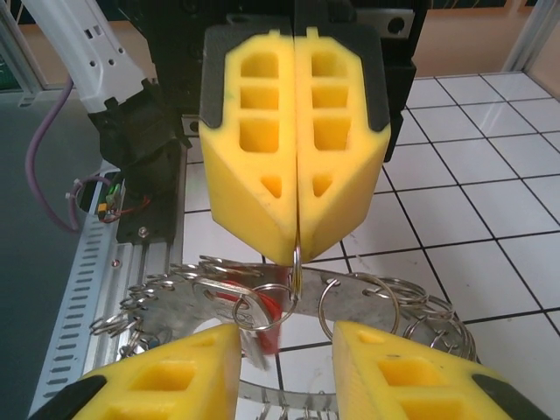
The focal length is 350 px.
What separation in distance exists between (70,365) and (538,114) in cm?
81.3

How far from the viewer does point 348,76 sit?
0.097m

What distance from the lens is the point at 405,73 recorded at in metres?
0.135

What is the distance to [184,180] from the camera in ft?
1.660

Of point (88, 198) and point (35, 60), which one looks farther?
point (35, 60)

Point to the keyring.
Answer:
(386, 302)

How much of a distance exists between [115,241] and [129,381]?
16.18 inches

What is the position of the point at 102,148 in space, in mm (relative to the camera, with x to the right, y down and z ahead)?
(-205, -76, 397)

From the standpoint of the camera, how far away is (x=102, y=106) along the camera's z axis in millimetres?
355

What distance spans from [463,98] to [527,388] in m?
0.527

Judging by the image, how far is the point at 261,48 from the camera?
3.90 inches

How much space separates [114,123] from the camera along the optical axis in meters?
0.364

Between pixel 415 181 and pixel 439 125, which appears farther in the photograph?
pixel 439 125

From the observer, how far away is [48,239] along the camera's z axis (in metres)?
0.436

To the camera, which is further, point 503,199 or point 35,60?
point 35,60

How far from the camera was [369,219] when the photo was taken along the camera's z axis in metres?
0.463

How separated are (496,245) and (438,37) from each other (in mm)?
487

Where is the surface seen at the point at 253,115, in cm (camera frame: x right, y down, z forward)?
(-0.7, -2.5, 9.0)
